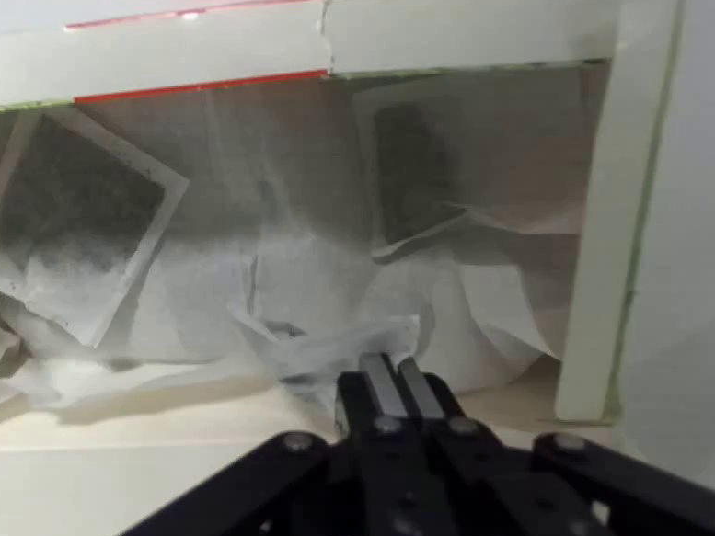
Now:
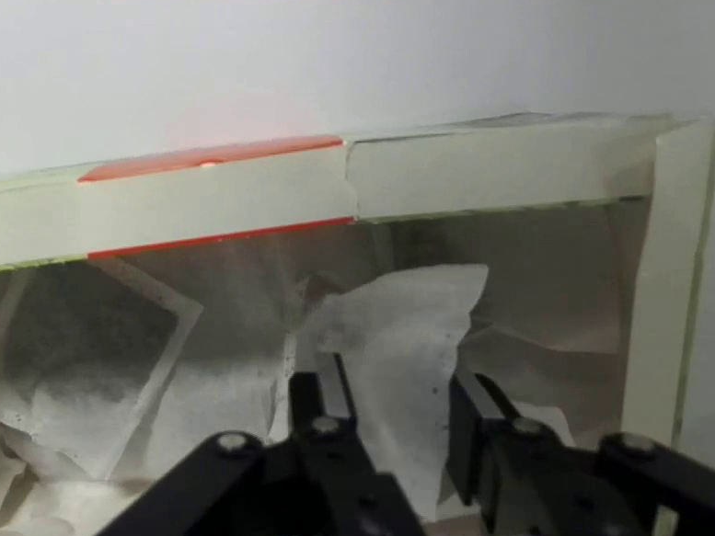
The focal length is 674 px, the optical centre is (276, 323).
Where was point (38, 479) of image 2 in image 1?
[30, 353]
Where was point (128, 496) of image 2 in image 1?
[116, 373]
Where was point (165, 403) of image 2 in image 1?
[151, 274]
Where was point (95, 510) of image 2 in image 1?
[84, 384]
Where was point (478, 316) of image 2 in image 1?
[451, 202]
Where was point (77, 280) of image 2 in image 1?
[70, 151]
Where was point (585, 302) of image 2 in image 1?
[555, 185]
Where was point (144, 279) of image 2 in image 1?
[132, 151]
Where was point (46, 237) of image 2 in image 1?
[35, 81]
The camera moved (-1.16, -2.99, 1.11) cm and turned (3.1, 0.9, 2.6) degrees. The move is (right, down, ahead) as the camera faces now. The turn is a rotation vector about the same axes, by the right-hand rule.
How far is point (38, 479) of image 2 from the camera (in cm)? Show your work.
Same point in image 1: (30, 353)
Lens distortion: small
Without the rotation = (30, 353) rotated by (-3.1, -0.9, -2.6) degrees = (19, 401)
Shift in y = 401 - 479 = -78 px
Pixels from centre = 401 - 323 = 78 px
Depth = (focal length · move down - pixels from centre · move ahead) / shift = (674 · (-2.99) - 78 · 1.11) / (-78) = (-2015.26 - 86.58) / (-78) = -2101.84 / (-78) = 26.9 cm
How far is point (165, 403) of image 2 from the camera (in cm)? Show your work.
Same point in image 1: (151, 274)
Lens distortion: small
Without the rotation = (151, 274) rotated by (-3.1, -0.9, -2.6) degrees = (139, 316)
Shift in y = 316 - 403 = -87 px
Pixels from centre = 316 - 323 = -7 px
Depth = (focal length · move down - pixels from centre · move ahead) / shift = (674 · (-2.99) - (-7) · 1.11) / (-87) = (-2015.26 - (-7.77)) / (-87) = -2007.49 / (-87) = 23.1 cm
